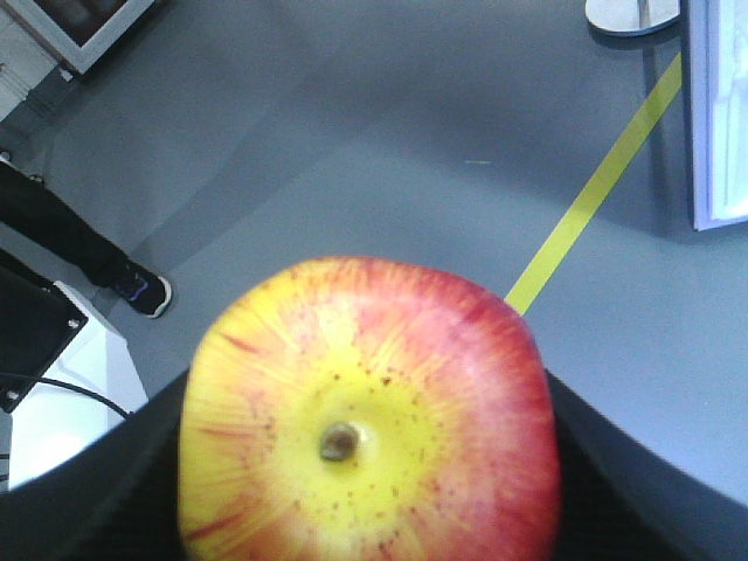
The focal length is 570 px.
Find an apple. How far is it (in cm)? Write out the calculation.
Pixel: (367, 417)
Edges: (184, 409), (551, 409)
Span in pixels = 551 − 184 = 367 px
Physical span ≈ 5.7 cm
Depth = focal length × physical span ÷ span in pixels = 570 × 5.7 ÷ 367 = 8.9 cm
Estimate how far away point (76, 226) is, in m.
1.589
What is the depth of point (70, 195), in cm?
234.3
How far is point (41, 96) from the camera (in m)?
2.850
